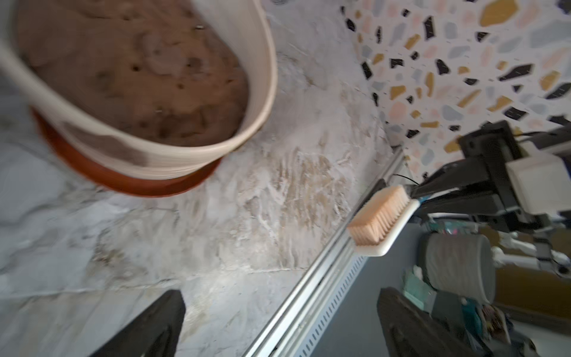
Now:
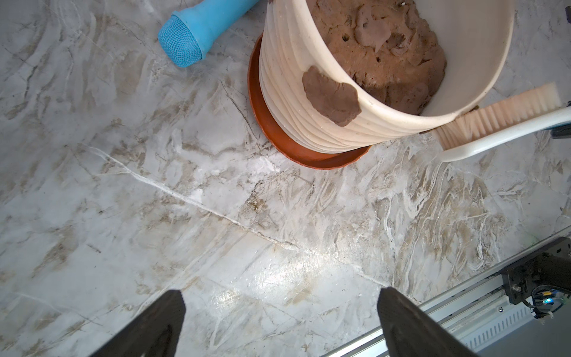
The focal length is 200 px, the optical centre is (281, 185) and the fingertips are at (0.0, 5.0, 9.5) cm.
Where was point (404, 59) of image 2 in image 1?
[208, 82]
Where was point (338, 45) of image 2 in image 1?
[128, 76]
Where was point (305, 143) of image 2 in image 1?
[142, 176]
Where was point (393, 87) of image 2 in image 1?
[206, 110]
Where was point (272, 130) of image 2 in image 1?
[97, 170]
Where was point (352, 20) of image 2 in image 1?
[139, 48]
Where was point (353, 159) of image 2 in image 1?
[210, 173]
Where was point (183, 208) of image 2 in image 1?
out of view
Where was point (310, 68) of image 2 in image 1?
[65, 124]
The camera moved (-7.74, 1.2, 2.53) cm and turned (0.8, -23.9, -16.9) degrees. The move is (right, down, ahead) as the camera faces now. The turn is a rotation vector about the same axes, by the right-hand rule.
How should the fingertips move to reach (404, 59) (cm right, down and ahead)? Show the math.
Match in image 1: (208, 82)
Lens distortion: small
With the camera's turn undone = (208, 82) rotated by (-0.8, 23.9, 16.9) degrees = (325, 84)
Shift in x = 325 - 404 = -79 px
Pixels from centre = 325 - 281 = 44 px
Depth = (focal length * move right - pixels from centre * move ahead) / shift = (200 * (-7.74) - 44 * 2.53) / (-79) = (-1548 - 111.32) / (-79) = -1659.32 / (-79) = 21.0 cm
Right of the camera ~ 12.9 cm
Down from the camera ~ -12.5 cm
From the fingertips = (right, down, depth) - fingertips = (12.9, -12.5, 21.0) - (0.0, 5.0, 9.5) = (12.9, -17.5, 11.5) cm
Is that point where the fingertips would close? no
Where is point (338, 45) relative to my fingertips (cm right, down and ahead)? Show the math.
Match in image 1: (128, 76)
Lens distortion: small
With the camera's turn undone = (128, 76) rotated by (-0.8, 23.9, 16.9) degrees = (262, 74)
Shift in x = 262 - 338 = -76 px
Pixels from centre = 262 - 281 = -19 px
Depth = (focal length * move right - pixels from centre * move ahead) / shift = (200 * (-7.74) - (-19) * 2.53) / (-76) = (-1548 - (-48.07)) / (-76) = -1499.93 / (-76) = 19.7 cm
Right of the camera ~ 5.6 cm
Down from the camera ~ -13.0 cm
From the fingertips = (right, down, depth) - fingertips = (5.6, -13.0, 19.7) - (0.0, 5.0, 9.5) = (5.6, -18.0, 10.2) cm
Is that point where the fingertips would close? no
